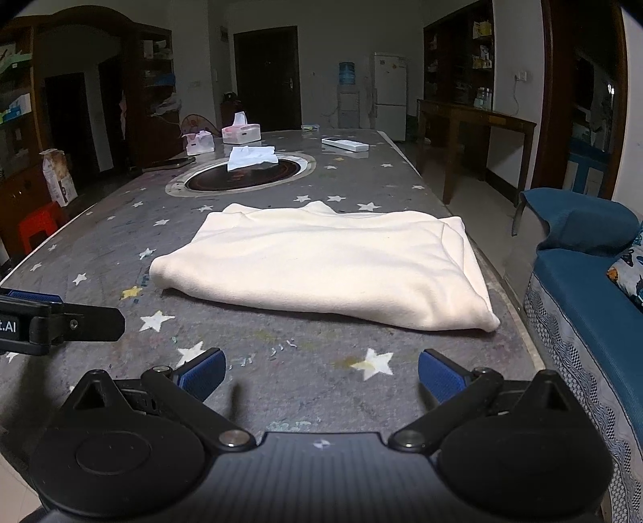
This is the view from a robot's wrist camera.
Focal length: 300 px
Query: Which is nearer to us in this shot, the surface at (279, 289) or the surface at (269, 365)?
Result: surface at (269, 365)
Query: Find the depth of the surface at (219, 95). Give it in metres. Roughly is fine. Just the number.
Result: 3.6
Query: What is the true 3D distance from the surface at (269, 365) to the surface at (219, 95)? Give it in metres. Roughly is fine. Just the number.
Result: 4.6
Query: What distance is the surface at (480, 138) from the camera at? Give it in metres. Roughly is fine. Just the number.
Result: 2.5
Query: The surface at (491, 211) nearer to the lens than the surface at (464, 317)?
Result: No
